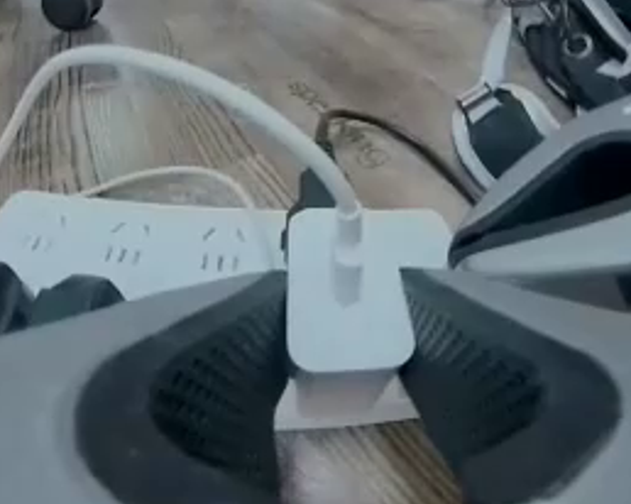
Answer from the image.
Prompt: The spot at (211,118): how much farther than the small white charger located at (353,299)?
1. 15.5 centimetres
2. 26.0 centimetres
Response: 1.

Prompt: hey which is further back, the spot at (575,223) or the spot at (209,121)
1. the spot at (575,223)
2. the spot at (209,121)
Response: 2.

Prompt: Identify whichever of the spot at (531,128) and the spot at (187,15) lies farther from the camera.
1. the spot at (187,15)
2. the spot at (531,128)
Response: 1.

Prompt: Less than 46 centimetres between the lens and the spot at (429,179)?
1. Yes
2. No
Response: 1.

